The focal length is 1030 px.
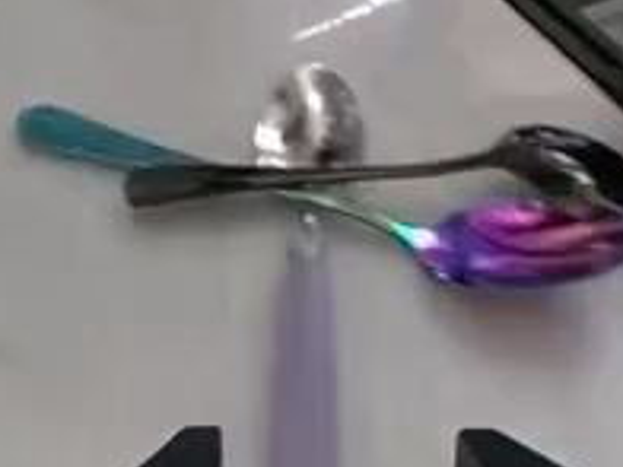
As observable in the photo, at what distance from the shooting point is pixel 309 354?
301 millimetres

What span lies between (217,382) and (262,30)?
7.09 inches

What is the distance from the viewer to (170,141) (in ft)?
1.222

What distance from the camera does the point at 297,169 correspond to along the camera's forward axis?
1.134 ft

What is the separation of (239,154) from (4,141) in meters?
0.085

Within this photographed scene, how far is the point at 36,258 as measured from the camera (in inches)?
12.91

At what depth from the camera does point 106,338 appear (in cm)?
30.8

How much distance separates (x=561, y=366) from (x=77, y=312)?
0.149 m

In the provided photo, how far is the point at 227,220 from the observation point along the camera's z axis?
34.6 centimetres

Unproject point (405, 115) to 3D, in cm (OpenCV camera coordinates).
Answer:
(3.4, -4.4, 39.3)

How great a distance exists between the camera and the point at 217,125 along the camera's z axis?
0.381 meters

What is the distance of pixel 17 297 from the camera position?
0.316 meters

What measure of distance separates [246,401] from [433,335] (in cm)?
6.4

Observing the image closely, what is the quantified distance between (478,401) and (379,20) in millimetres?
192

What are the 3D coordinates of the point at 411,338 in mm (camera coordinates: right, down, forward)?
(30, 33, 318)

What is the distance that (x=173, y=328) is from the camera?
1.024 ft

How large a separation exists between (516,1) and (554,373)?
0.651ft

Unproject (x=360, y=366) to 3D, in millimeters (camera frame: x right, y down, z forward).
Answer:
(14, 40, 308)
